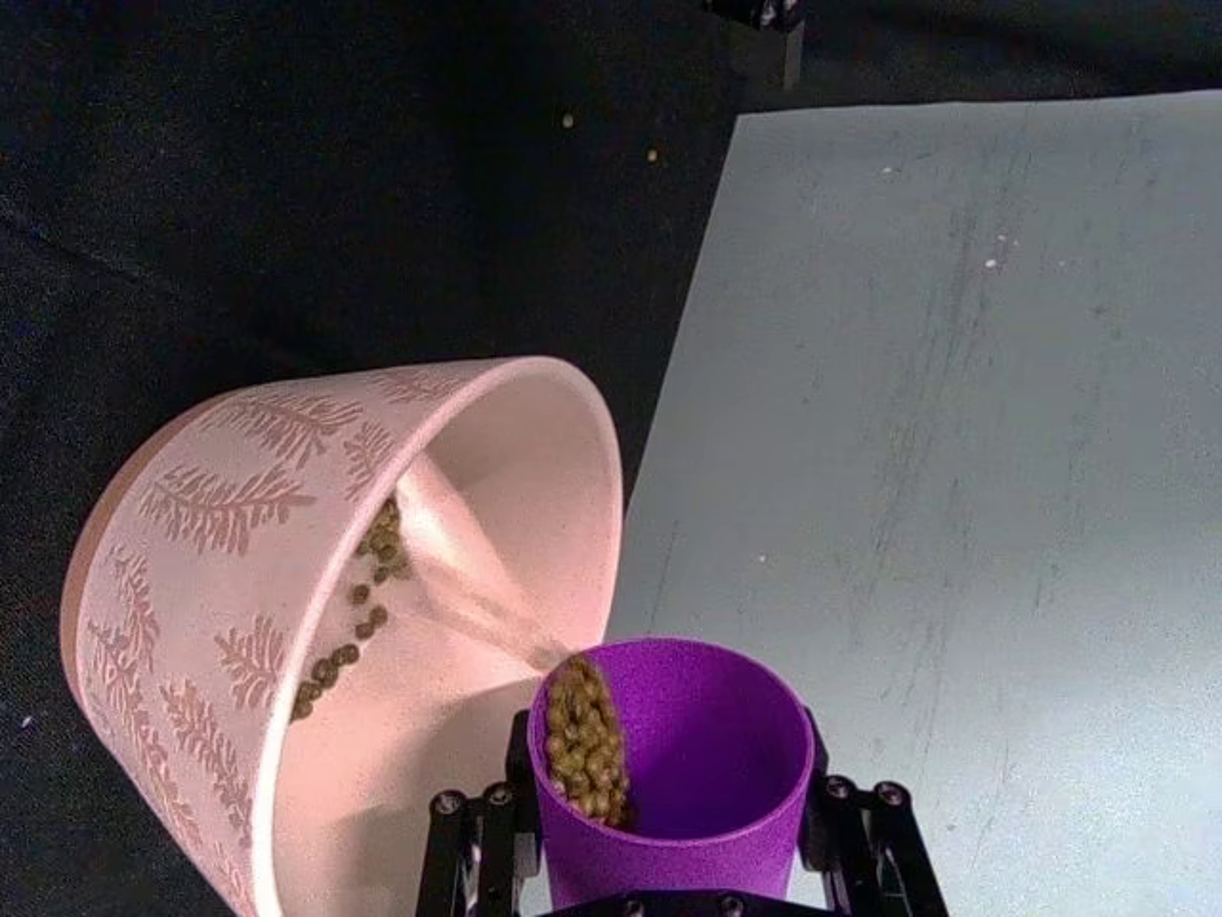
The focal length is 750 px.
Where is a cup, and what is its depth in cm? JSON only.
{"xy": [214, 572], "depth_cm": 12.3}
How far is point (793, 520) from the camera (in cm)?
72.5
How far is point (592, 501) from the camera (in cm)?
21.7
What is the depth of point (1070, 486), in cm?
65.6
